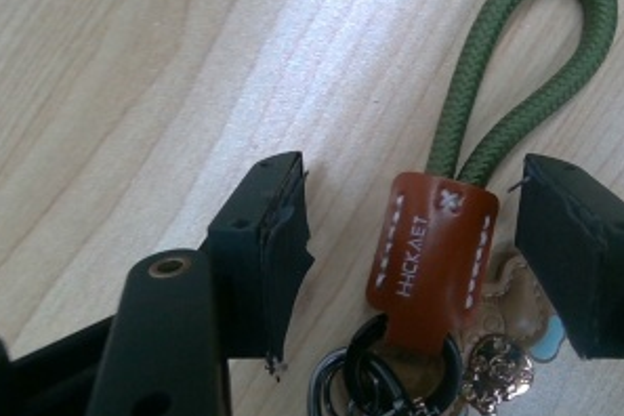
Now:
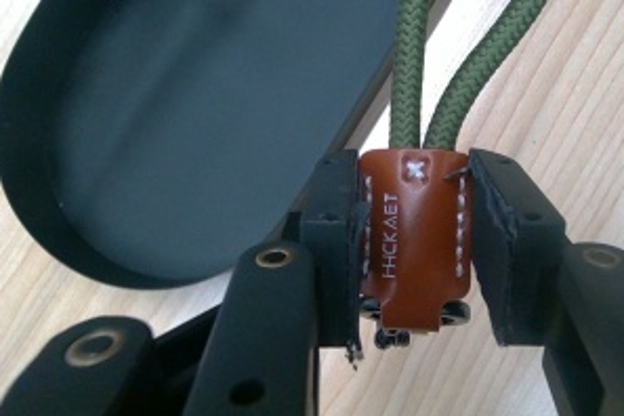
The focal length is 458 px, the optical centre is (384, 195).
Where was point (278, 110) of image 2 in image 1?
out of view
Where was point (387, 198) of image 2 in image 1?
moved
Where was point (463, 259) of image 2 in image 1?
on the gripper
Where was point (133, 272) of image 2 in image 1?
out of view
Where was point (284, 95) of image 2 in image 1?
out of view
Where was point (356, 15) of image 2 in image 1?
out of view
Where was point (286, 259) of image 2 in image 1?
on the gripper
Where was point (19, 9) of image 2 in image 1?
out of view
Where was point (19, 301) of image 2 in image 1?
out of view
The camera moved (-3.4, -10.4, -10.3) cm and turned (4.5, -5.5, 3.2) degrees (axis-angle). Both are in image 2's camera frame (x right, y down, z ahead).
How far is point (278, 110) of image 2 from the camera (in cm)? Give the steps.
Match in image 1: out of view, so can't triangulate
Depth by eye: about 23.5 cm
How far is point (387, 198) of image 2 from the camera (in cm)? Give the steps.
Match in image 1: it moved, so can't triangulate
Depth by eye: about 9.7 cm
